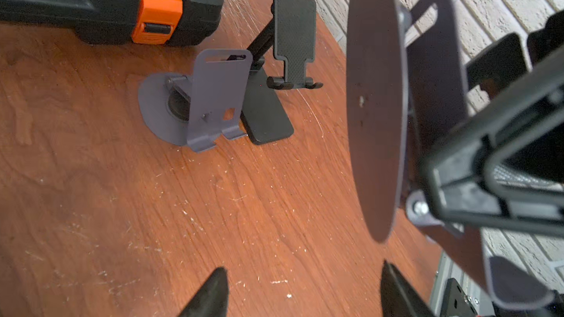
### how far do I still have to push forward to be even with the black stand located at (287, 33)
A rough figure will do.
About 9 in

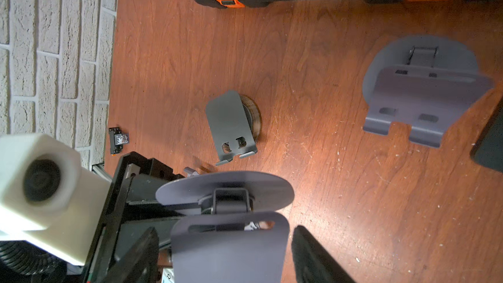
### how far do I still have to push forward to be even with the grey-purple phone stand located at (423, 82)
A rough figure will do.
About 3 in

